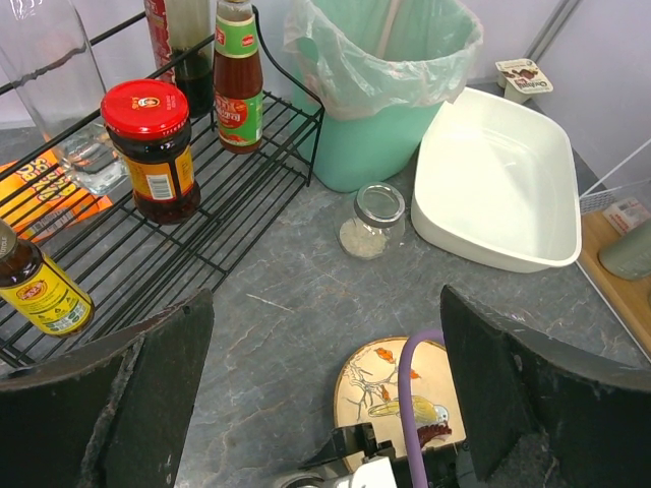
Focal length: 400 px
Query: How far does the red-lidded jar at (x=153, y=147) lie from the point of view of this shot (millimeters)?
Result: 321mm
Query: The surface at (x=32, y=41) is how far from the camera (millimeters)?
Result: 283mm
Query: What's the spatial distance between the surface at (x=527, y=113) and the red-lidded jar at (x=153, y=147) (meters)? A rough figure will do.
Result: 0.71m
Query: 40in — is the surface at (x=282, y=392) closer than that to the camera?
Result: Yep
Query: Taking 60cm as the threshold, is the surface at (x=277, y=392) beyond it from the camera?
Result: Nope
